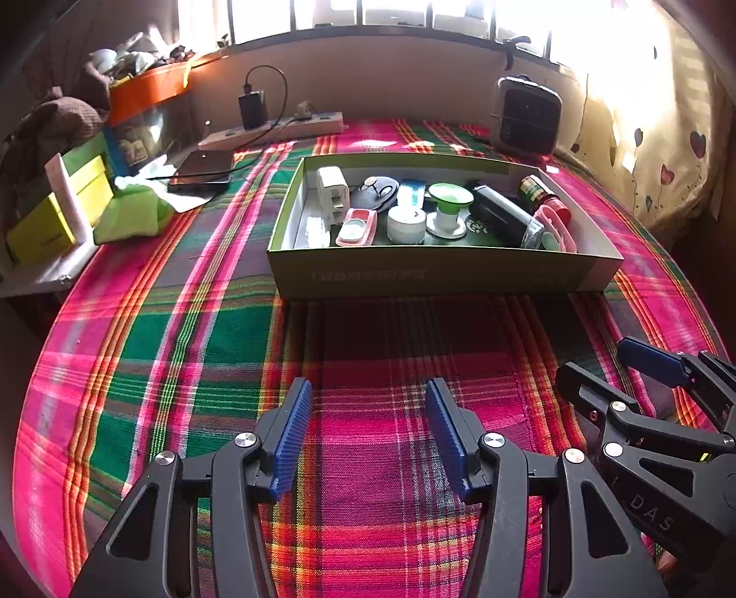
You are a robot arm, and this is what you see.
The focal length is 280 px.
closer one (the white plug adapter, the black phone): The white plug adapter
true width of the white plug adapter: 2.2 centimeters
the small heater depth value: 30.0 centimeters
